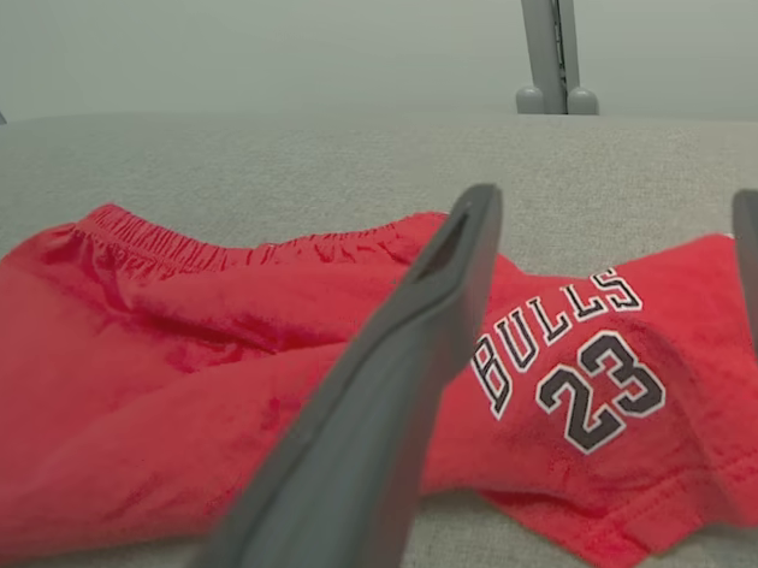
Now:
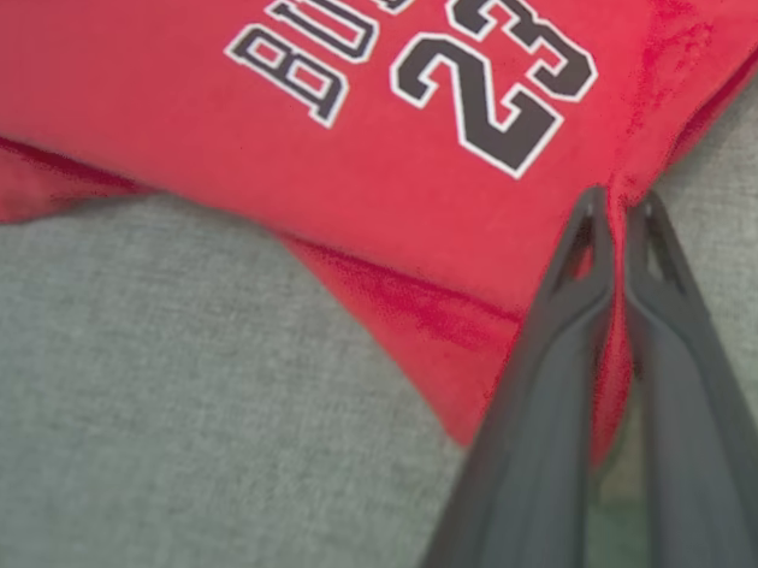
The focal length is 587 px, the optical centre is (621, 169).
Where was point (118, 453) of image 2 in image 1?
out of view
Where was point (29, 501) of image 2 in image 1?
out of view
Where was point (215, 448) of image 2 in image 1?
out of view
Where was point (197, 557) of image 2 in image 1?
out of view
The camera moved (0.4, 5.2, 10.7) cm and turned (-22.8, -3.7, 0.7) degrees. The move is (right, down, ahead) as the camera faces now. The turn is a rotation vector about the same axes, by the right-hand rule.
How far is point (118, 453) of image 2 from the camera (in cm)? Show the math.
In image 1: out of view, so can't triangulate
Estimated depth: about 9.5 cm
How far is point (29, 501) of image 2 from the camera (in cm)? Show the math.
In image 1: out of view, so can't triangulate
Estimated depth: about 9.3 cm
